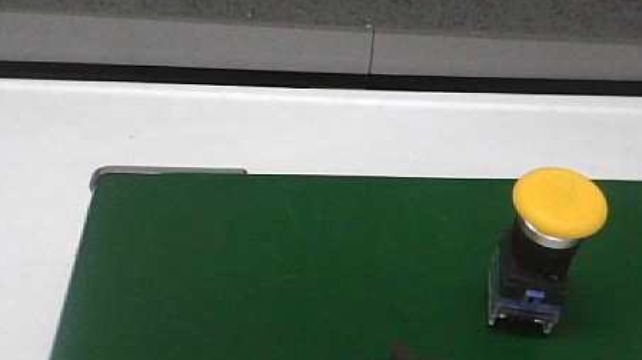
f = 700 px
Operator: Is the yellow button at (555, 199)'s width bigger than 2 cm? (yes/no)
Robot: yes
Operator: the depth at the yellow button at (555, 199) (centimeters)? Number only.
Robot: 28.7
